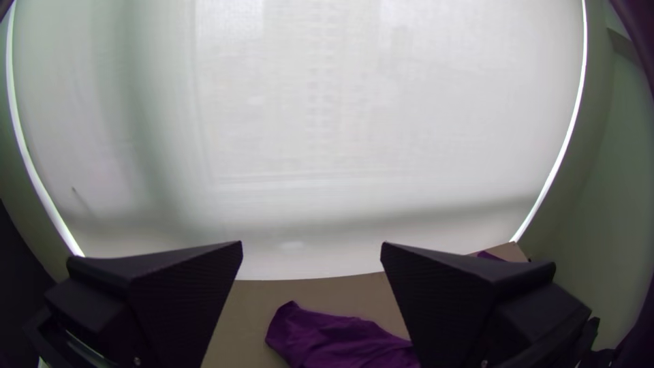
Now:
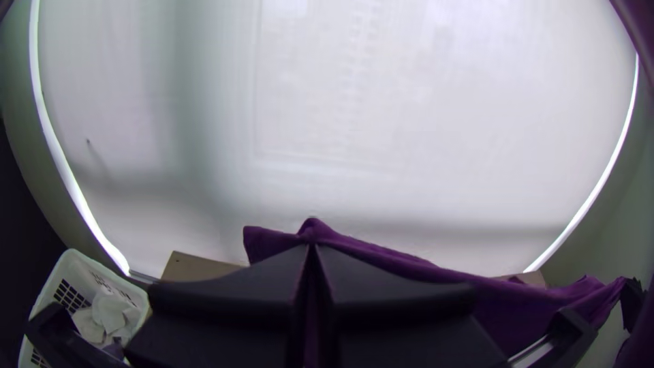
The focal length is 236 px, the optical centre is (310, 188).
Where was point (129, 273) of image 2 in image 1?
hidden
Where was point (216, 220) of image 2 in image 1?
[186, 243]
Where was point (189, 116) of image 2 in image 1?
[149, 157]
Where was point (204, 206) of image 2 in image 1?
[174, 232]
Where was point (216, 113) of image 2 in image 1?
[168, 152]
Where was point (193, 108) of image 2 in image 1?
[151, 151]
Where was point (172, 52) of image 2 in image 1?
[127, 108]
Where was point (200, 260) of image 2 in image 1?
hidden
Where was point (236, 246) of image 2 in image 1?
hidden
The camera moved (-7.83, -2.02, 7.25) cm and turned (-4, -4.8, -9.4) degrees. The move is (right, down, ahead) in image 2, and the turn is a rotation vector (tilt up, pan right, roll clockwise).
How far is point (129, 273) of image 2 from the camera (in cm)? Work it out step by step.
Same point in image 1: hidden, so can't triangulate
Depth by eye ≈ 76.9 cm
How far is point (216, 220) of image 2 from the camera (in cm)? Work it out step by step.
Same point in image 1: (186, 243)
Lens distortion: too large to triangulate
Depth by eye ≈ 51.0 cm
